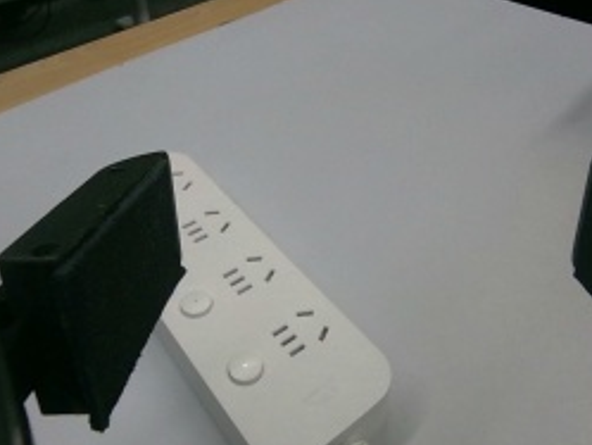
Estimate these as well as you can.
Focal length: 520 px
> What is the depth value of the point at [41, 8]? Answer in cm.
approx. 222.4 centimeters
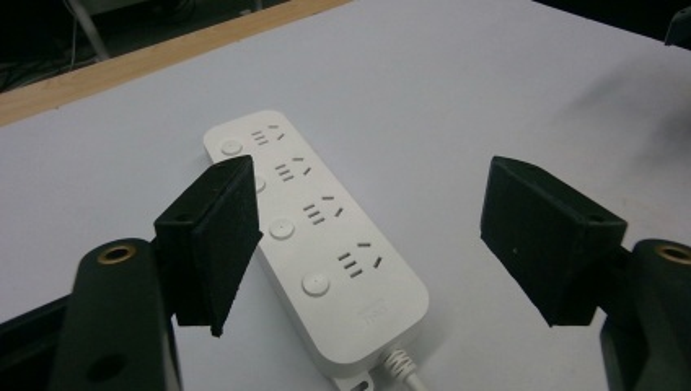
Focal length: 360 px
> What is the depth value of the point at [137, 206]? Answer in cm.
approx. 26.6 centimeters
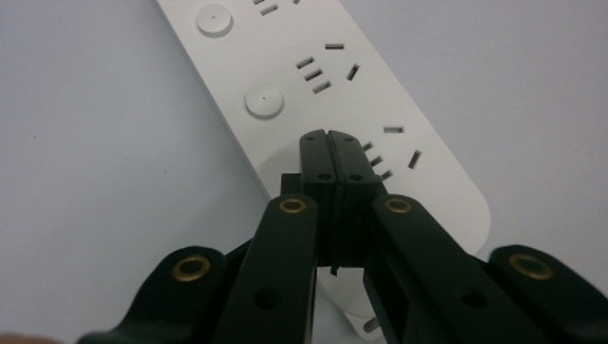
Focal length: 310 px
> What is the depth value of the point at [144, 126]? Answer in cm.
approx. 15.0 centimeters
